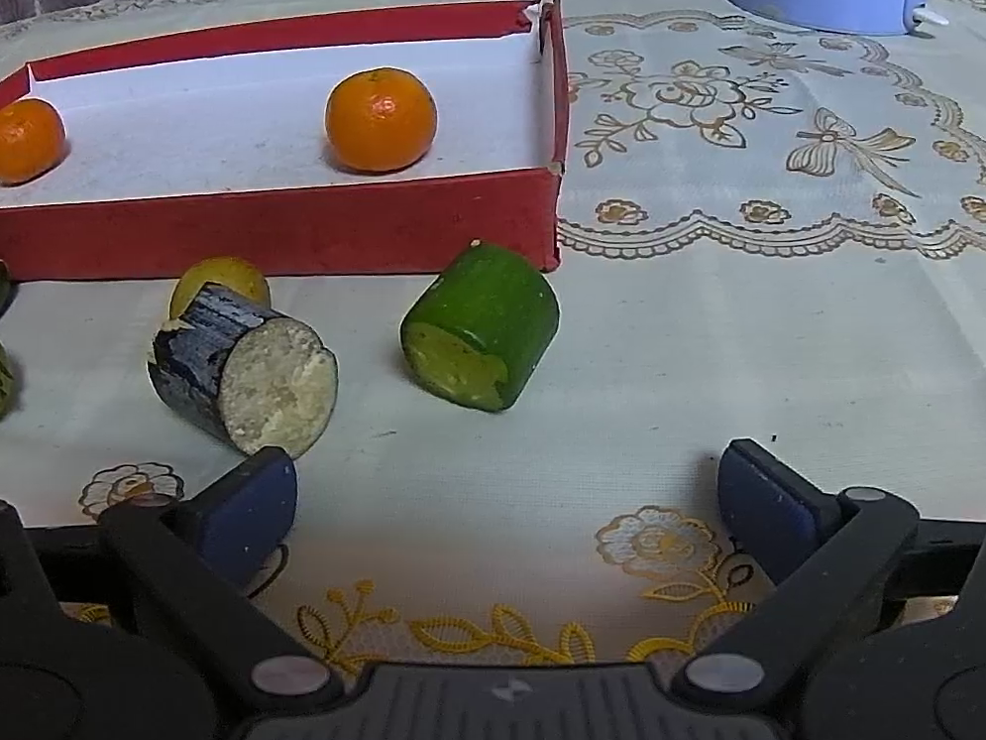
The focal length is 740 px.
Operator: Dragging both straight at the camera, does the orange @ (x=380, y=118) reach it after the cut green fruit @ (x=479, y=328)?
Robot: Yes
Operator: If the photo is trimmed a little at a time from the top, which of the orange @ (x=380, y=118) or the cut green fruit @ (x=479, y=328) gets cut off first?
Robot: The orange
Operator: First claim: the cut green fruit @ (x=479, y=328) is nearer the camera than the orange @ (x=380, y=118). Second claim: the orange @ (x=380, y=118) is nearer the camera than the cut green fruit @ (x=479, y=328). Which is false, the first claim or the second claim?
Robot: The second claim
